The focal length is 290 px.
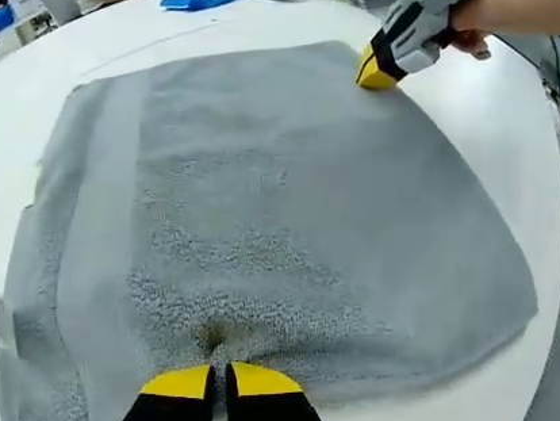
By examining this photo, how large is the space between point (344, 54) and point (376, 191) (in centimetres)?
20.1

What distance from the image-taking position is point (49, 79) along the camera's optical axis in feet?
0.988

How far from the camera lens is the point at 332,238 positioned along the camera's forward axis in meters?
0.146

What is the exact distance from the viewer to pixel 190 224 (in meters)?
0.144

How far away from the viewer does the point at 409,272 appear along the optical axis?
137 millimetres

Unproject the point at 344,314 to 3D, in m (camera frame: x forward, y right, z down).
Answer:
(0.120, 0.030, 0.045)

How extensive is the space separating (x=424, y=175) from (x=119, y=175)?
0.207 metres

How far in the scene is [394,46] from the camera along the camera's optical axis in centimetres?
20.5

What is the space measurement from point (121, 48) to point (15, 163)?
0.863 feet

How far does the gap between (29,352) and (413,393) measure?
7.97 inches

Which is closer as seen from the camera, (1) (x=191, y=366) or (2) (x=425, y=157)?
(1) (x=191, y=366)

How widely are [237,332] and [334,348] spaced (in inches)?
1.71

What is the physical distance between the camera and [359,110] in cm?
22.3

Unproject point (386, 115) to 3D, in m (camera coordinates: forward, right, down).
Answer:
(0.223, 0.092, -0.080)

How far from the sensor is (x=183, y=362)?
0.342 ft

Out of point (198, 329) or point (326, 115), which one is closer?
point (198, 329)

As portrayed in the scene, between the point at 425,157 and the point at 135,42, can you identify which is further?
the point at 135,42

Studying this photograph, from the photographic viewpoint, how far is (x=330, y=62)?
0.271 metres

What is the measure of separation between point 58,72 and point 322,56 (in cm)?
39.1

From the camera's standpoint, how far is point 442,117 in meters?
0.268

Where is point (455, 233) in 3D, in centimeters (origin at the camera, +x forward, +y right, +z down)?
(15.3, 11.0, 1.1)

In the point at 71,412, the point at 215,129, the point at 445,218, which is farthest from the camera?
the point at 215,129

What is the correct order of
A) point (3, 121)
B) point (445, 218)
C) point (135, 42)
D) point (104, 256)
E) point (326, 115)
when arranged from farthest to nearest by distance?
point (135, 42) → point (3, 121) → point (326, 115) → point (445, 218) → point (104, 256)
